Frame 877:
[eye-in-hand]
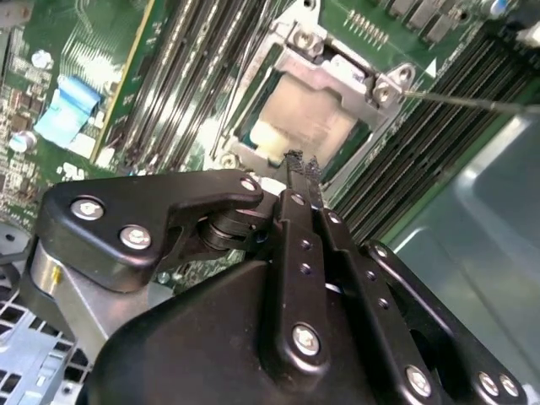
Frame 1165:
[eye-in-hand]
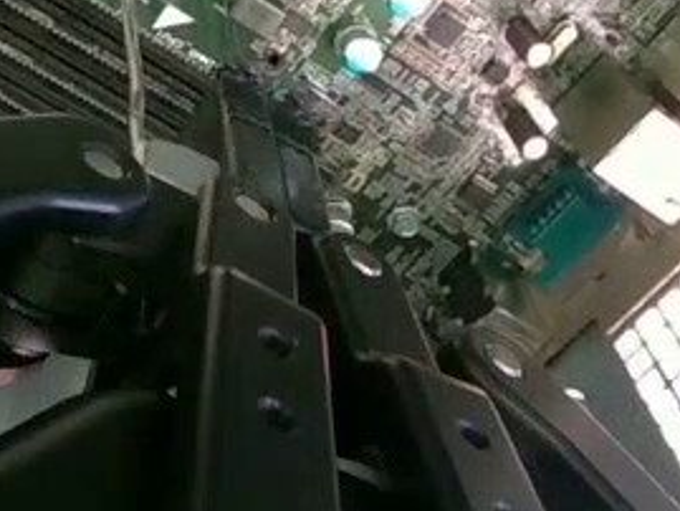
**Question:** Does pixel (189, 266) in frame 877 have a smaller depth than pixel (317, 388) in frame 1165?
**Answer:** No.

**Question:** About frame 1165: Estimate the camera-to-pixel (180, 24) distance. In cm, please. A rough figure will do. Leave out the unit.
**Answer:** 21

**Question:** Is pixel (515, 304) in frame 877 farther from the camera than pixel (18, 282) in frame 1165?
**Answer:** Yes.

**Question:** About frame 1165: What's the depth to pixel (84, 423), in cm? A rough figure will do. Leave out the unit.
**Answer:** 8

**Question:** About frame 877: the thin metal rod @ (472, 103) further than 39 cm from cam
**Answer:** No.

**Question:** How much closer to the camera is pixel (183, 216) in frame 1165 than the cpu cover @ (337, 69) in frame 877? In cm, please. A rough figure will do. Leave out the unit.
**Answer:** 3

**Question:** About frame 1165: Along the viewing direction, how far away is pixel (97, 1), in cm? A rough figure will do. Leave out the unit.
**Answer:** 20

